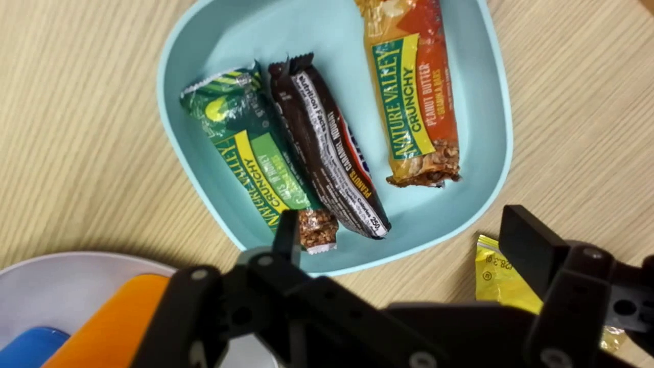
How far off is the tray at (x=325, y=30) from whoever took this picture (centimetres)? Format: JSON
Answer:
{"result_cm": 21.8}
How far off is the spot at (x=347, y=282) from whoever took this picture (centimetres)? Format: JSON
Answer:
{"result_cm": 29.3}
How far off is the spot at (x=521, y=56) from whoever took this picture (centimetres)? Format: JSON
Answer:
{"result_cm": 22.4}
